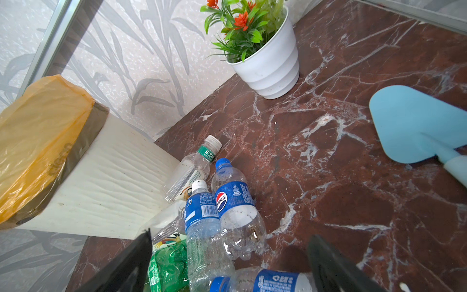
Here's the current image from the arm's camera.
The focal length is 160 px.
If the robot picked up the white flowerpot near (268, 70), which way would it have to carry it in the image to reach the blue trowel near (420, 126), down or up?
down
In the picture, would the blue-labelled bottle near (255, 279) be moved right or left to get to the blue trowel near (420, 126)?
right
relative to the white flowerpot near (268, 70), is the blue trowel near (420, 126) left or right in the picture?
right
Up or down in the image: which way must the blue-labelled bottle near (255, 279) move to reach the blue trowel near (420, 126)?
up
Destination is the white flowerpot near (268, 70). Moving the blue trowel near (420, 126) there: closer to the camera or farther from the camera?
farther
